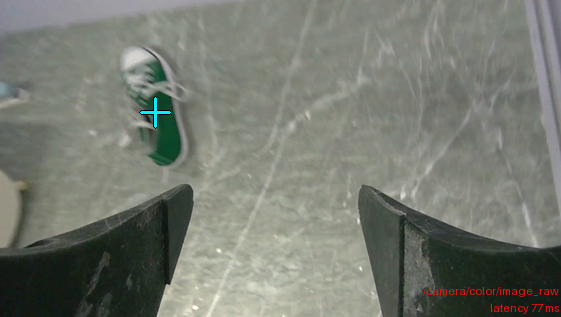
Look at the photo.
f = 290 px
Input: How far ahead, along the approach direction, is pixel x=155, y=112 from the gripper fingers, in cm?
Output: Still 28.9 centimetres.
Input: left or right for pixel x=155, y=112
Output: Left, that's it.
